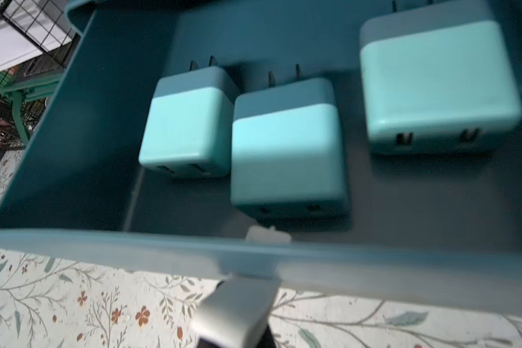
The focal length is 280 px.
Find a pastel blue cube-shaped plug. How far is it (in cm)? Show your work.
Position in the image: (441, 97)
Opposite edges: (424, 7), (451, 152)
Span in pixels = sqrt((451 - 424)^2 + (152 - 7)^2) = 147 px
Real span: about 4.8 cm
Distance from the camera = focal length * real span / span in pixels = 280 * 4.8 / 147 = 9.1 cm
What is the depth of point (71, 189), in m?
0.123
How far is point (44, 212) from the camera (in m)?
0.113
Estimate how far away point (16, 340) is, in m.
0.341
